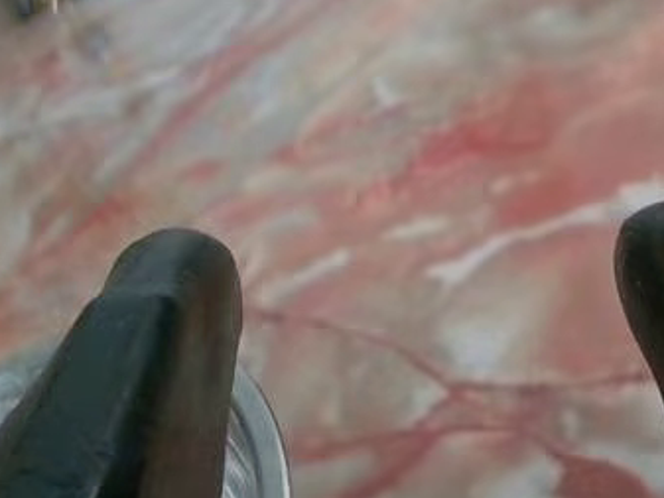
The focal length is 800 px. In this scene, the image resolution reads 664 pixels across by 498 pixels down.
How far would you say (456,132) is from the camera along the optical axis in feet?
0.958

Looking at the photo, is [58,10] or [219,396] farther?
[58,10]

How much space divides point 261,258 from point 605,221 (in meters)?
0.124

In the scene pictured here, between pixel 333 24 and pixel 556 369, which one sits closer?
pixel 556 369

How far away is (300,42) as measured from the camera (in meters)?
0.457

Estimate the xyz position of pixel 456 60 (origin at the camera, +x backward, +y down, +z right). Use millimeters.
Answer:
(-350, -82, 54)

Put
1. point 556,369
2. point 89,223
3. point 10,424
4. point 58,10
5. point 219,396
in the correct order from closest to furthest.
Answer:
1. point 10,424
2. point 219,396
3. point 556,369
4. point 89,223
5. point 58,10

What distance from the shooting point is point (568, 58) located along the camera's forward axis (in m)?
0.304

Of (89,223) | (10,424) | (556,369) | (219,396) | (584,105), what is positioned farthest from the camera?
(89,223)

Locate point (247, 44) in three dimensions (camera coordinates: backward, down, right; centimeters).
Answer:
(-49.7, -12.5, -5.1)

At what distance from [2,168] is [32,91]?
0.157 m

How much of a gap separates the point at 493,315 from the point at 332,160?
4.89 inches

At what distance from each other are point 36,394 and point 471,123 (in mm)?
247

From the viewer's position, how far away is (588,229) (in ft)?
0.747

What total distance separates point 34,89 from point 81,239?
33.4cm

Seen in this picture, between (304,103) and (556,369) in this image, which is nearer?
(556,369)

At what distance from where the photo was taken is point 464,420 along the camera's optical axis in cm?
19.8

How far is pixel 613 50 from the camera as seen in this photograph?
0.292 m

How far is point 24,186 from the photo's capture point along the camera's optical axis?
0.468 m

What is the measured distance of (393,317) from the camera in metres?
0.239

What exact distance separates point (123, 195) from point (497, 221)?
21.0 cm

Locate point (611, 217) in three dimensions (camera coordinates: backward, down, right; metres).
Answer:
(-0.226, -0.009, 0.080)

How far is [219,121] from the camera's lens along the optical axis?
0.421m
